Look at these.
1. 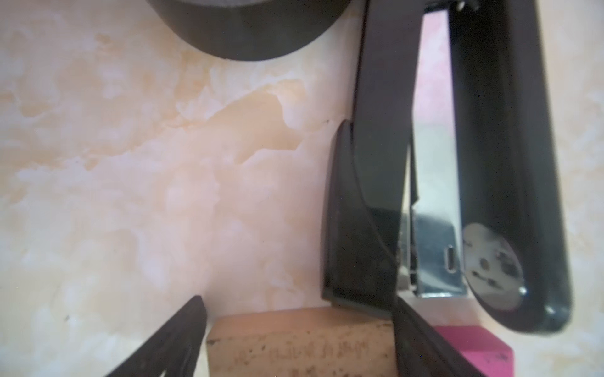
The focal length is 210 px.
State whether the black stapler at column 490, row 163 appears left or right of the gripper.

right

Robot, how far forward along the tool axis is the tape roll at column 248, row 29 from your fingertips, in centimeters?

3.3

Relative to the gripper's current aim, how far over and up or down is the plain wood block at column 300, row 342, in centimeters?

right 0.2 / down 0.1

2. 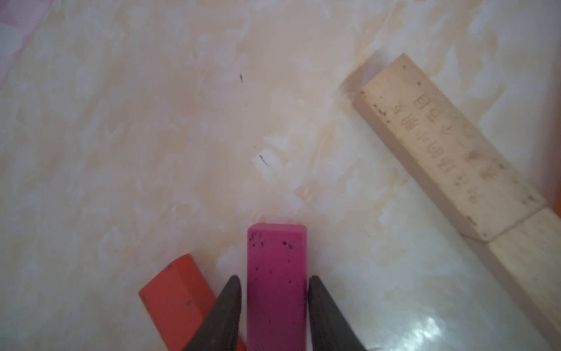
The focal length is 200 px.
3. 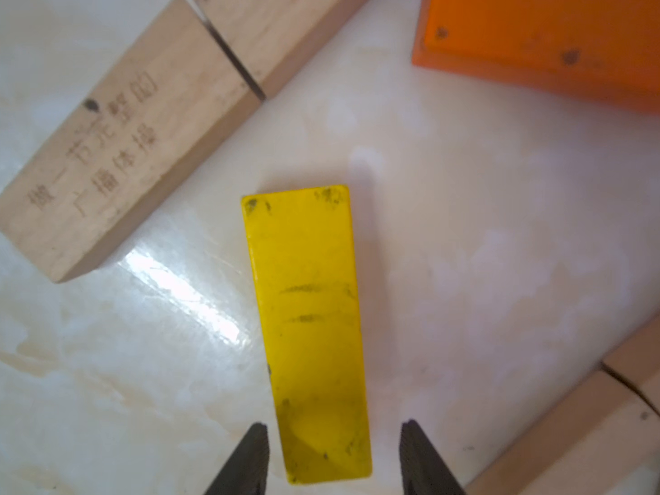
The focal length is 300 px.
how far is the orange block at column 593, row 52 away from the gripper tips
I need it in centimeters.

12.0

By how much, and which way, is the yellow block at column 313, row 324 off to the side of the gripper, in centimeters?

left 0.5

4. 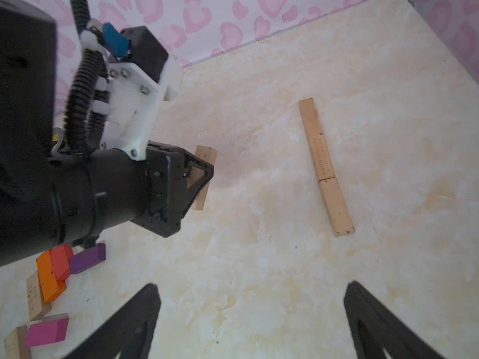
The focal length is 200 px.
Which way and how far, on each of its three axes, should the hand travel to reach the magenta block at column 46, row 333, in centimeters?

left 31.8 / down 25.4 / forward 11.7

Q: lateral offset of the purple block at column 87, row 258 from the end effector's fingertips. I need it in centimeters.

left 28.3

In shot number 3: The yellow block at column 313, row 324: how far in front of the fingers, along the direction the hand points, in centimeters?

0.8

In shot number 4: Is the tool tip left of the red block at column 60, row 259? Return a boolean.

false

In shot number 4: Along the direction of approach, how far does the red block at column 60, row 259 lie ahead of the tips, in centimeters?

19.9

